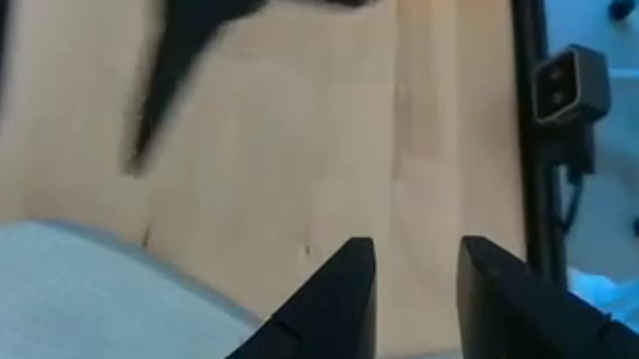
Which of point [188, 142] and point [62, 326] is the camera farther from?
=> point [188, 142]
closer to camera: point [200, 344] or point [388, 172]?
=> point [200, 344]
I want to know how far point [488, 296] is from the camera.
=> 8.1 centimeters
